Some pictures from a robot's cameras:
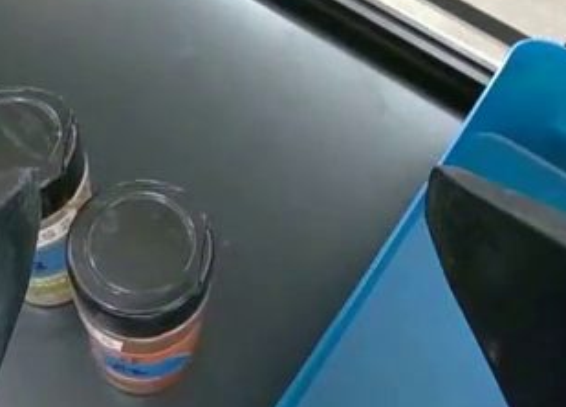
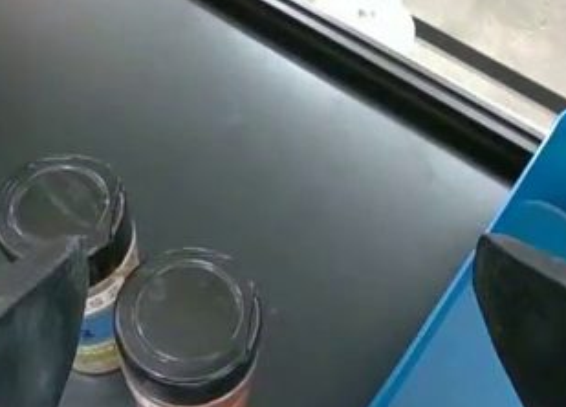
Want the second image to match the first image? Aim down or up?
down

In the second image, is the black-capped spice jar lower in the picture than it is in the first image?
yes

